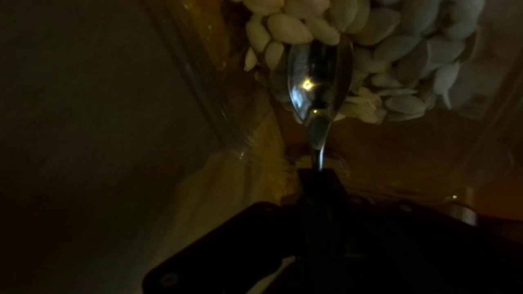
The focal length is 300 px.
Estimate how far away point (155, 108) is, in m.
0.14
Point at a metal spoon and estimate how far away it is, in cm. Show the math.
Position in the image: (316, 94)
Endpoints: (320, 41), (320, 167)
Size in the image = 167 − 41 = 126 px
Real size ≈ 6.5 cm
Distance from the camera = focal length × real size ÷ size in the image = 300 × 6.5 ÷ 126 = 15.5 cm
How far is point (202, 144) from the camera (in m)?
0.17
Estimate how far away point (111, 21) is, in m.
0.11
